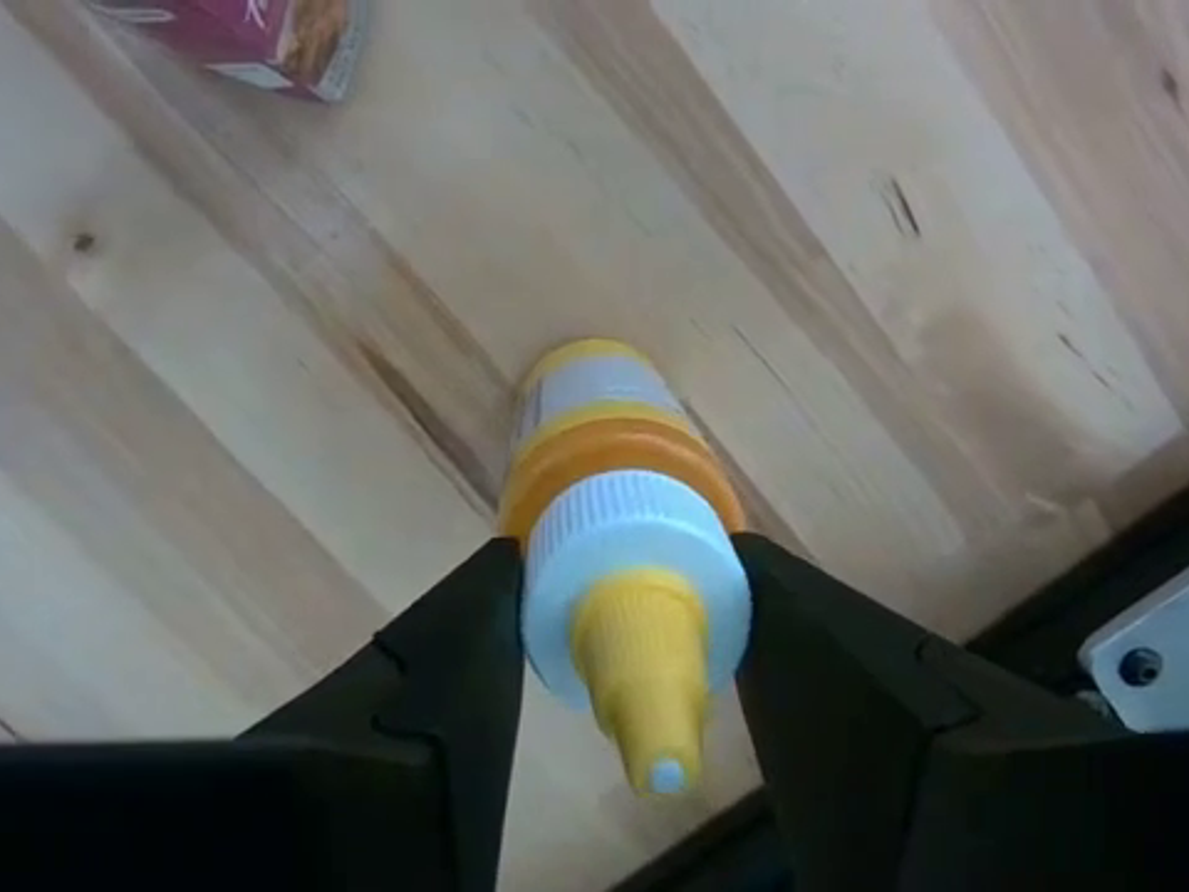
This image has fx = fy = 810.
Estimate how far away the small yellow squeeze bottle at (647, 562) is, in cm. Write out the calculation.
Real span: about 2.4 cm
Edges: (524, 586), (731, 546)
Span in the image = sqrt((731 - 524)^2 + (586 - 546)^2) = 211 px
Distance = focal length * real span / span in the image = 810 * 2.4 / 211 = 9.2 cm
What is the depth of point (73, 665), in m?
0.196
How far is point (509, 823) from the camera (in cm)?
21.1
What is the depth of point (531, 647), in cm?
9.2
